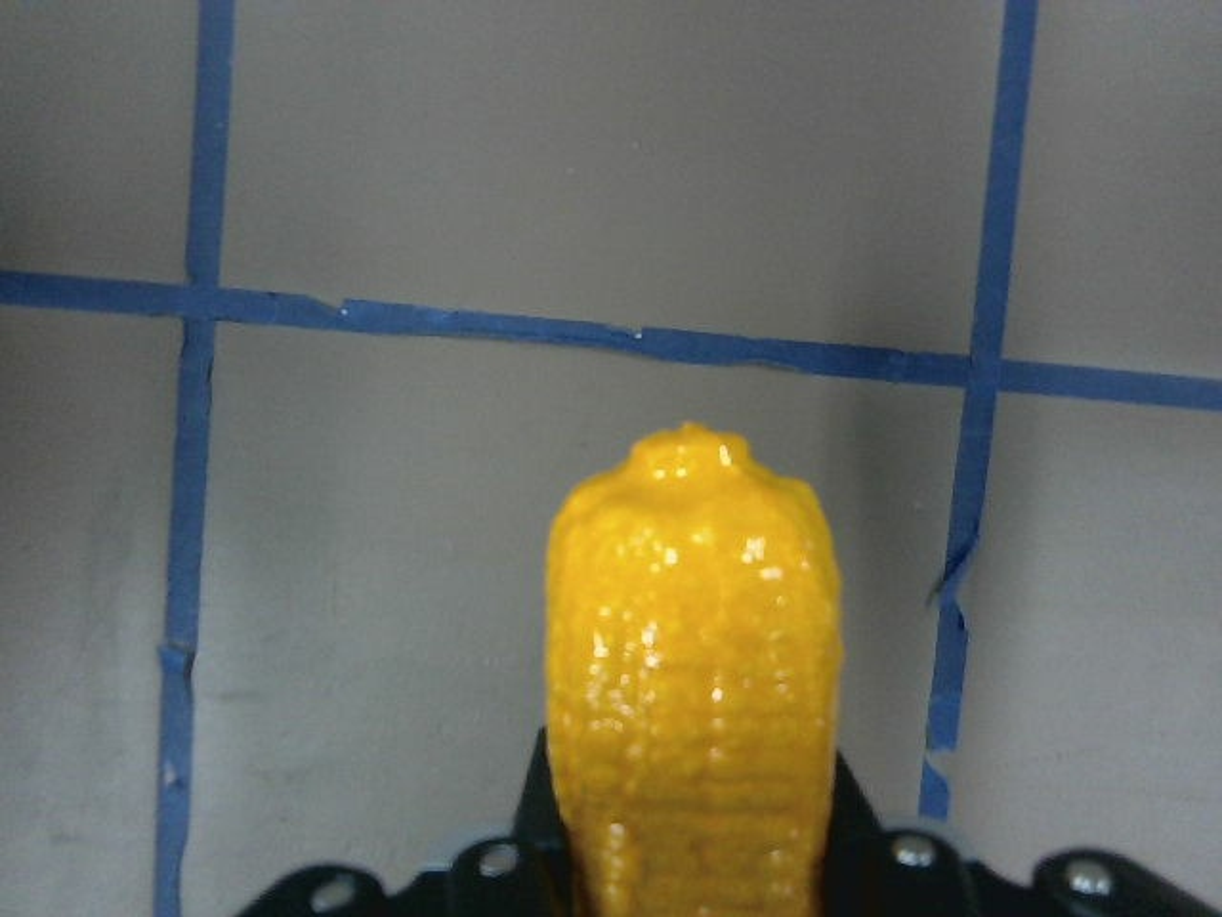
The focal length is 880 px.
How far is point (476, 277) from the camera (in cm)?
26.0
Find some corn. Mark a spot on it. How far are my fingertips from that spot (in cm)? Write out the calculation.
Where the fingertips would meet: at (682, 784), depth ≈ 16.0 cm
Corn: at (694, 577), depth ≈ 13.2 cm
Forward = object depth − fingertip depth = 13.2 − 16.0 = -2.8 cm
Right of the fingertips ≈ 0.0 cm
Down from the fingertips ≈ -4.1 cm
Distance = √(forward² + right² + down²) = √((-2.8)² + 0.0² + (-4.1)²) = 5.0 cm
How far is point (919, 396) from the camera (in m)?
0.27
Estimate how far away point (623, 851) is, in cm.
12.8
